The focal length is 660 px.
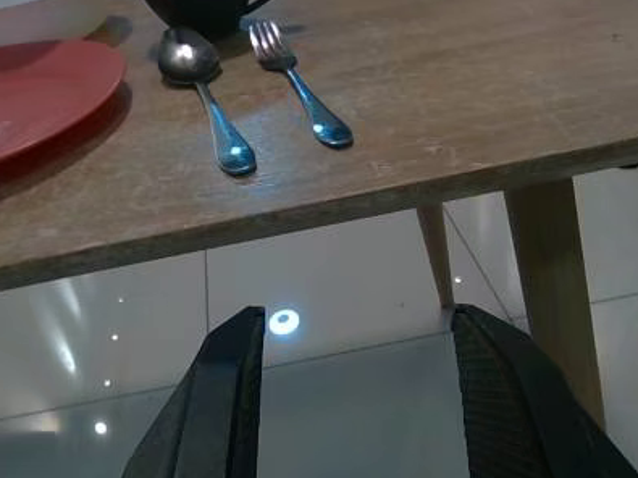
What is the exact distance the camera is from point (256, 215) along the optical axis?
295mm

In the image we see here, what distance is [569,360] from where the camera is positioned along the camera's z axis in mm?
447

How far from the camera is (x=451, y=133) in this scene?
1.089ft

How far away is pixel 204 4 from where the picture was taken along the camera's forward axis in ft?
1.482

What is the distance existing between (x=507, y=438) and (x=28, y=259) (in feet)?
0.839

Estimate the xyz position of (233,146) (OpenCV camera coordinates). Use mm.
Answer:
(-44, -47, 333)

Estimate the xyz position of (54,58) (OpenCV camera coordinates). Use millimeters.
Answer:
(-189, -129, 465)

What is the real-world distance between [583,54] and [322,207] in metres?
0.199

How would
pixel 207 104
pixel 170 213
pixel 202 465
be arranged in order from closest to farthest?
pixel 202 465
pixel 170 213
pixel 207 104

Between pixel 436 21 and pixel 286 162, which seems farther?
pixel 436 21

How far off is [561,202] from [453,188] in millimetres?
120

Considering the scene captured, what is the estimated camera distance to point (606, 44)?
39.5 cm

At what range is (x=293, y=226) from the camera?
0.992 ft

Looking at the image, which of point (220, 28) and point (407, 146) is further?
point (220, 28)

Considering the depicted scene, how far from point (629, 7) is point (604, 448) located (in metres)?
0.436

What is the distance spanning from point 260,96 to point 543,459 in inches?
13.95

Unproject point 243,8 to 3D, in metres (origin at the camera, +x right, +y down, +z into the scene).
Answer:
(-0.056, -0.168, 0.481)

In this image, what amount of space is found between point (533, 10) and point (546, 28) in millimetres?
39

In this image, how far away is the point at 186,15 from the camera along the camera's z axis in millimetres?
457

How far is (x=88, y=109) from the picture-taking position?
377mm

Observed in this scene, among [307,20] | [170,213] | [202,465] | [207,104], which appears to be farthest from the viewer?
[307,20]

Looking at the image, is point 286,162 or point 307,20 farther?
point 307,20

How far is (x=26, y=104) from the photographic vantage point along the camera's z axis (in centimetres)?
43.3
